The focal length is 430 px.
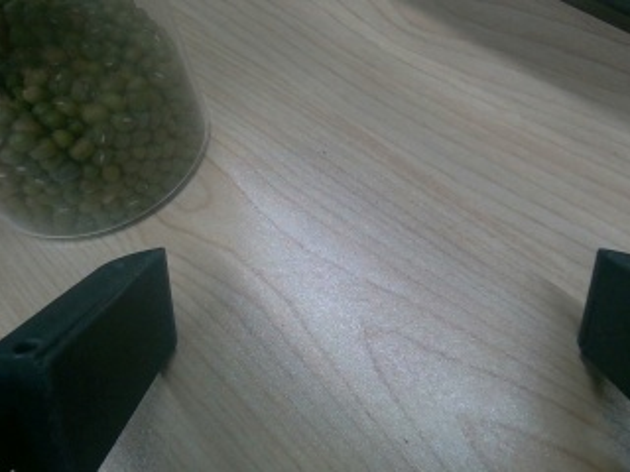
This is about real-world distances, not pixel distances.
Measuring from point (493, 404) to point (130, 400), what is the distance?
2.36 inches

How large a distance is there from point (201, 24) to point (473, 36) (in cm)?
8.0

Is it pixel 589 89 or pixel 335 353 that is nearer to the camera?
pixel 335 353

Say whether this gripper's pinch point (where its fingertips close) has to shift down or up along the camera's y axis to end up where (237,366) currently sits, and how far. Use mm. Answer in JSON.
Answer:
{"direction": "down", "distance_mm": 18}

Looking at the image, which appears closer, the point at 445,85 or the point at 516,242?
the point at 516,242

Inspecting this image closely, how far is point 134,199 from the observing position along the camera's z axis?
0.09 m

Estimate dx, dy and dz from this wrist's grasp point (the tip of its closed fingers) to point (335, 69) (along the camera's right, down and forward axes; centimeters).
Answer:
(-0.9, -5.2, 0.5)

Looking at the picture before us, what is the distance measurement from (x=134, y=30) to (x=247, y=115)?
0.04m

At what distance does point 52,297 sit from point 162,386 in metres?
0.03

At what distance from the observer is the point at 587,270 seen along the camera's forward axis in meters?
0.09

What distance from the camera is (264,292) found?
88 mm

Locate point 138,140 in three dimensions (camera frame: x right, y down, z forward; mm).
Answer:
(-34, -18, 84)

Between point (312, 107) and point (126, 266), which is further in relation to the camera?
point (312, 107)

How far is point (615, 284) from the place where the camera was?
6.3 centimetres

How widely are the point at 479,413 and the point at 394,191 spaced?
0.160 feet

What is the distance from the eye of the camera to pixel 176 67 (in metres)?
0.09

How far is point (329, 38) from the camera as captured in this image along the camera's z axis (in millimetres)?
123

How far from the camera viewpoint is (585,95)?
10.8 cm

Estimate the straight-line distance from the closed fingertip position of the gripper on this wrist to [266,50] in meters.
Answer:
0.07

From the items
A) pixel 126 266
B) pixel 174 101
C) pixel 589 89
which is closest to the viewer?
pixel 126 266

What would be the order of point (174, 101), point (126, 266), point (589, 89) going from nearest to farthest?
point (126, 266) < point (174, 101) < point (589, 89)

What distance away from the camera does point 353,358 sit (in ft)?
0.26

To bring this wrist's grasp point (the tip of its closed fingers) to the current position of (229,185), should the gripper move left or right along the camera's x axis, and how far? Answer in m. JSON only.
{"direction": "left", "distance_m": 0.035}

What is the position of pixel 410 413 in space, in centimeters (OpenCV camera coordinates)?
(1.7, 3.2, 7.5)

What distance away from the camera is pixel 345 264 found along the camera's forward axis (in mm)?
89

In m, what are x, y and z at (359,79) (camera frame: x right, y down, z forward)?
(0.012, -0.042, 0.115)

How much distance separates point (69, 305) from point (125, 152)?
37 mm
